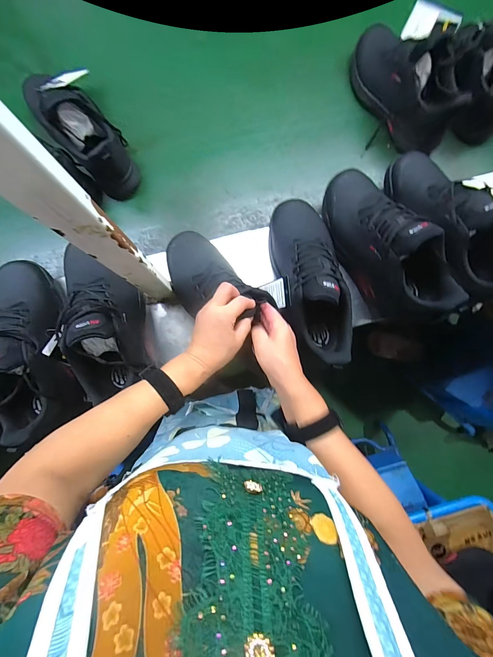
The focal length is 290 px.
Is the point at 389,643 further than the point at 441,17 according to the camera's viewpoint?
No

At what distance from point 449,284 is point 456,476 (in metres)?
1.18

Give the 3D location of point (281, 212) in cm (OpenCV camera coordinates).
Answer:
(6.5, -21.2, 53.1)

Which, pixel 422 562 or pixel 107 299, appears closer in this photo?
pixel 422 562

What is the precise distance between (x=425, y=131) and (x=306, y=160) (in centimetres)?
22.7

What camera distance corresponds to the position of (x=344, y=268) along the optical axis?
57.8cm

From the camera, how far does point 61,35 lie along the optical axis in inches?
25.85

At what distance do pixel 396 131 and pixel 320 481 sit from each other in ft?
2.31

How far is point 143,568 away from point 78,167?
2.098ft

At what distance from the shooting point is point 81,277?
482 millimetres

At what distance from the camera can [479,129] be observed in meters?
0.61

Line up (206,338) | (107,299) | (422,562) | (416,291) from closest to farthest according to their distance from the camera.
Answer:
(422,562) < (206,338) < (107,299) < (416,291)

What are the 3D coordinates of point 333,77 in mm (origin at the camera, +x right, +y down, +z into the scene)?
(194, -559, 647)

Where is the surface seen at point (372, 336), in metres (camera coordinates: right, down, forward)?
(0.531, 0.034, 1.224)

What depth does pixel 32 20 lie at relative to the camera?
25.27 inches

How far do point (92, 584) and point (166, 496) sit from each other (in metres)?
0.05

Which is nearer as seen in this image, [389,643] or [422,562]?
[389,643]

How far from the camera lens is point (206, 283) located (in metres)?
0.47

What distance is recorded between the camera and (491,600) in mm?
573

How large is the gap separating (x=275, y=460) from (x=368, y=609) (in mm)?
119

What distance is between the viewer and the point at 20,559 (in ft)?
0.56

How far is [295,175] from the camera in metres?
0.62

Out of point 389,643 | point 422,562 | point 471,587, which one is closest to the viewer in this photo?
point 389,643
